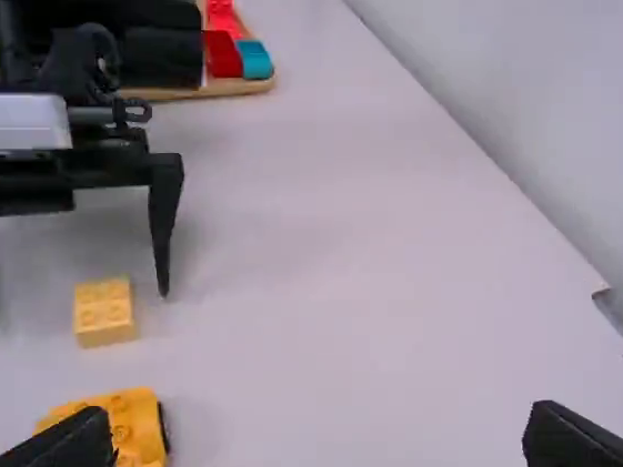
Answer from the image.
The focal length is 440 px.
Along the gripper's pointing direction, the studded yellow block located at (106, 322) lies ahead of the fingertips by 14.5 centimetres.
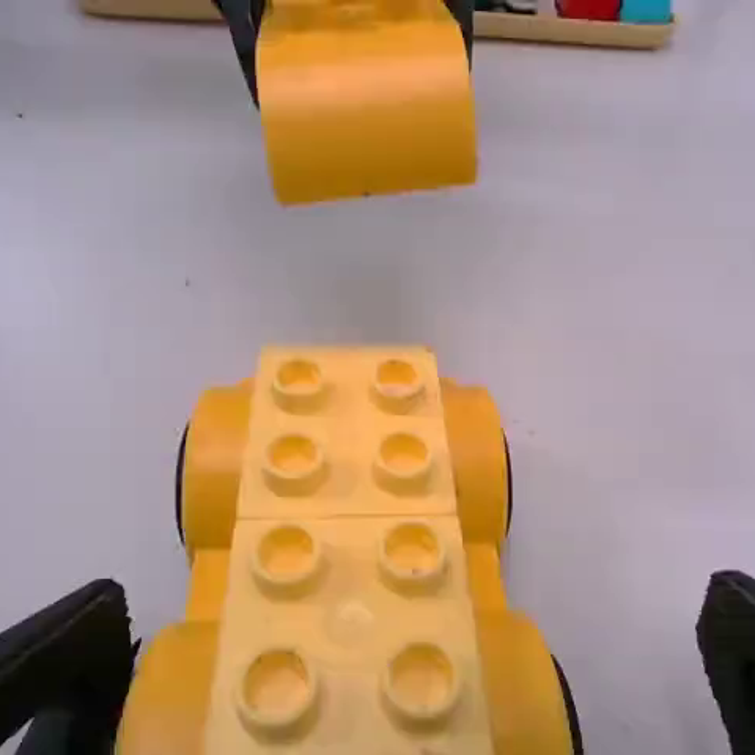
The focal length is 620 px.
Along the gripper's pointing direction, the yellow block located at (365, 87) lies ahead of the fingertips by 3.2 centimetres.
